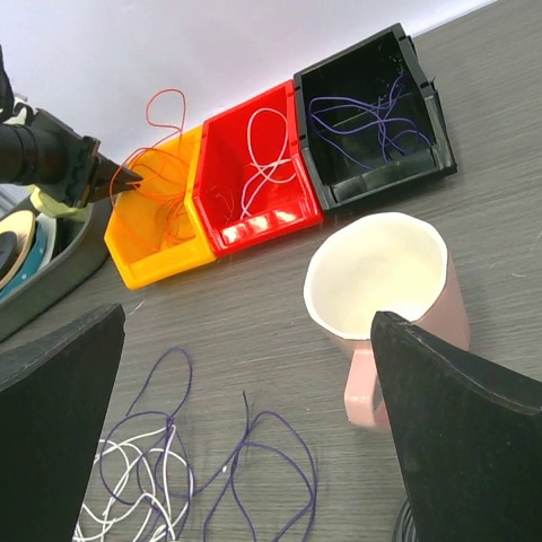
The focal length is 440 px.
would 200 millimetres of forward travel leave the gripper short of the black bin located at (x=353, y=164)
Yes.
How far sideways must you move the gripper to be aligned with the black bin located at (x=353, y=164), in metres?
Just about 0.108 metres right.
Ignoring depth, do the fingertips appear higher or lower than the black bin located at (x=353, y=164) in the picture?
The fingertips are lower in the picture.
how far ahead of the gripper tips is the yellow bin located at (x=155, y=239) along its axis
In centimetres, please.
Still 30.8 centimetres.
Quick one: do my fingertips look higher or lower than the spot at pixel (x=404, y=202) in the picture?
The fingertips are lower in the picture.
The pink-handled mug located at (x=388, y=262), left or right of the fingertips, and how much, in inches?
Looks like 3.4 inches right.
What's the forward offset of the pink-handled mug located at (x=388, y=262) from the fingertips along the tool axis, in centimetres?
10.1 centimetres forward.
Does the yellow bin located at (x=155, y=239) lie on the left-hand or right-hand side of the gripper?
Left, no doubt.
